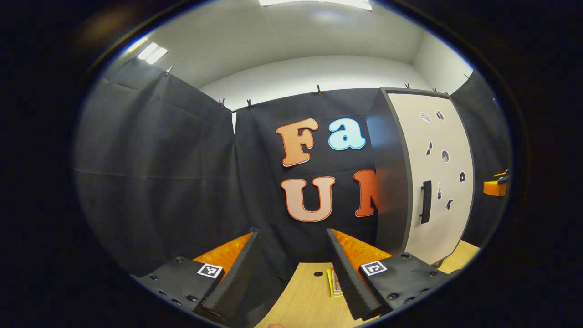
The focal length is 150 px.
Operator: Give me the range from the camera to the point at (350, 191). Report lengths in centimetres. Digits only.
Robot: 77.3
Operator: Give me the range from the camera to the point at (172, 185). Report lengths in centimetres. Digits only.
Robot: 44.2
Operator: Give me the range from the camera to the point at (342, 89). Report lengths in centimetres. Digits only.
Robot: 92.5
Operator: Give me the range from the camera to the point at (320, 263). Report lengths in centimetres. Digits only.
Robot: 73.9
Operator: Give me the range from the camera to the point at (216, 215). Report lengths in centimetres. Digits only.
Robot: 62.9
